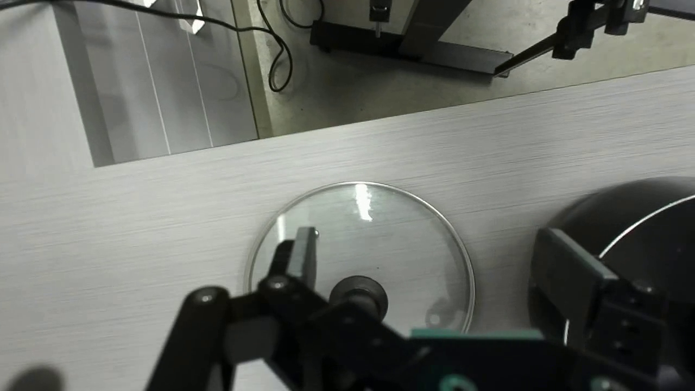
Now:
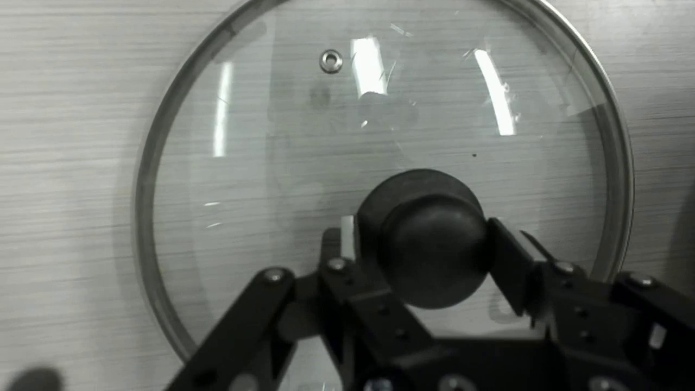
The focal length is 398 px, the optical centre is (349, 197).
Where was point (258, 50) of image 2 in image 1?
[297, 224]
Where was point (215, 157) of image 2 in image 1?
hidden
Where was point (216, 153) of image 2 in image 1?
hidden
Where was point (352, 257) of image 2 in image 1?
on the gripper
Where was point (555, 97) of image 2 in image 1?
[437, 228]
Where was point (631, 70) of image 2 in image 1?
[477, 210]
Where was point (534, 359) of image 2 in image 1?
on the gripper
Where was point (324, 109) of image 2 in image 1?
[328, 244]
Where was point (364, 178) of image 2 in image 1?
[349, 272]
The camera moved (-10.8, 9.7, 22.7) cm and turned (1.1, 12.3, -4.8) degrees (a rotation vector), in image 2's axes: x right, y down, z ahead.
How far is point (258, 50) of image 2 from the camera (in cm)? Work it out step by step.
Match in image 1: (297, 224)
Lens distortion: small
Without the rotation = (297, 224) rotated by (-1.1, -12.3, 4.8) degrees = (204, 225)
Parallax in y = 225 - 50 = 175 px
Pixels from centre = 225 - 197 = 28 px
Depth = (focal length * move down - pixels from centre * move ahead) / parallax = (398 * 9.7 - 28 * 22.7) / 175 = (3860.6 - 635.6) / 175 = 3225 / 175 = 18.4 cm
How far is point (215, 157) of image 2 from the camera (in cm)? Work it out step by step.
Match in image 1: hidden, so can't triangulate
Estimated depth ≈ 18.9 cm
